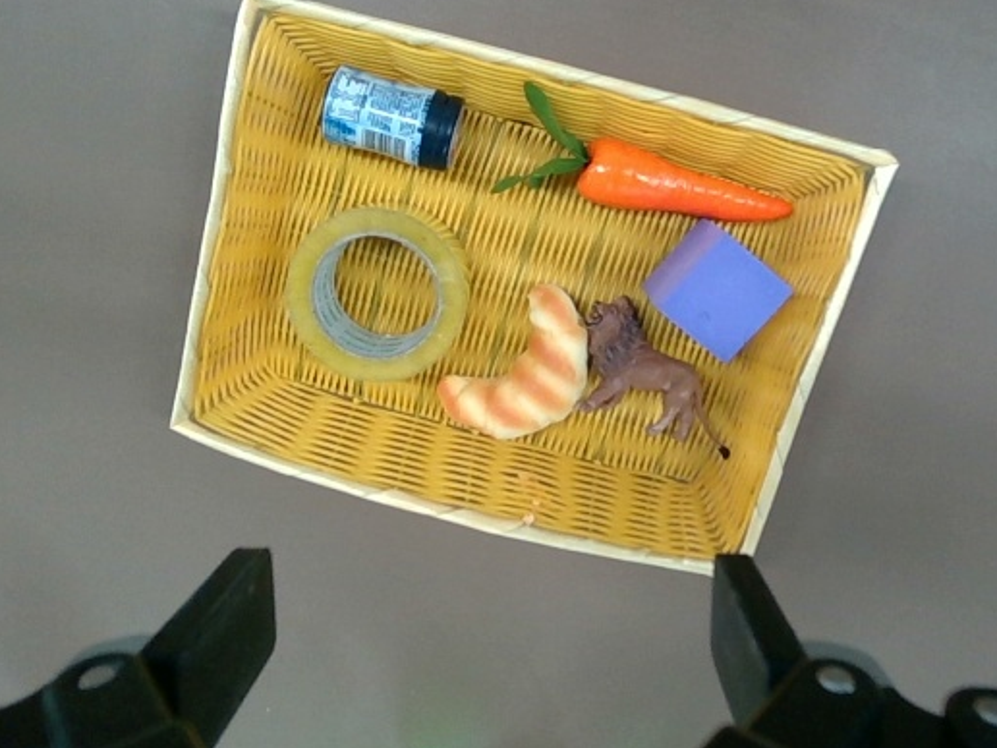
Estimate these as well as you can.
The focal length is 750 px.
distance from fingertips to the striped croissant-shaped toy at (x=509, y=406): 335 mm
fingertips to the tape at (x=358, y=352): 333 mm
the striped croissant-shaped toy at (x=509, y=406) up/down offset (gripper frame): down 51 mm
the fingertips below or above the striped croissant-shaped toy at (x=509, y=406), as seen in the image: below
